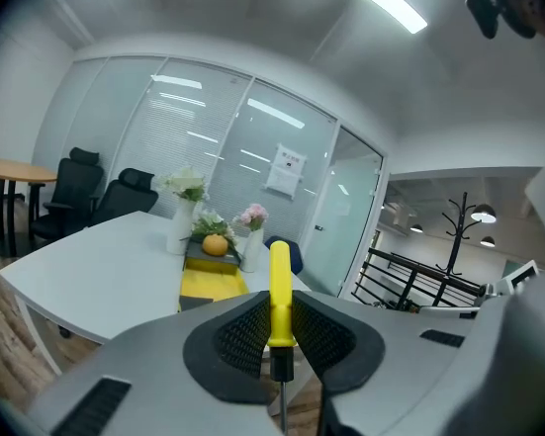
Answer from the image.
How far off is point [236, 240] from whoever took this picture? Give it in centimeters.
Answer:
73.8 centimeters.
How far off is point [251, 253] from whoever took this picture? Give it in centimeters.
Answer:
62.2 centimeters.
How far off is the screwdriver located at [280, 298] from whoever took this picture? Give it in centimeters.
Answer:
10.8 centimeters.
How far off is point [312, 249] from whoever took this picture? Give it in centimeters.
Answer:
217.2 centimeters.
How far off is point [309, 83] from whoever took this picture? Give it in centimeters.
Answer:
144.3 centimeters.
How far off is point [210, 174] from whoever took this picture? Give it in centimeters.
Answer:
134.4 centimeters.
